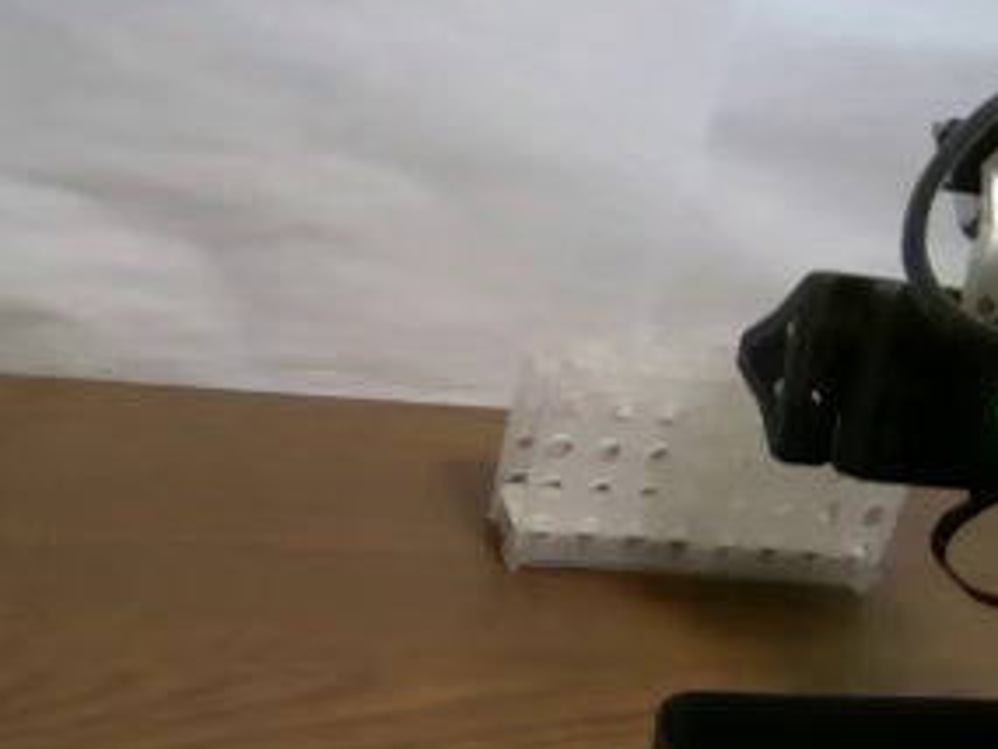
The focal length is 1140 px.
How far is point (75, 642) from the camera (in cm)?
42.4
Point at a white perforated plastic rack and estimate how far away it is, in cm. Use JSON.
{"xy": [646, 484], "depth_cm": 49.1}
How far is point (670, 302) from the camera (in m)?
0.647
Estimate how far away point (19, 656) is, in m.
0.411
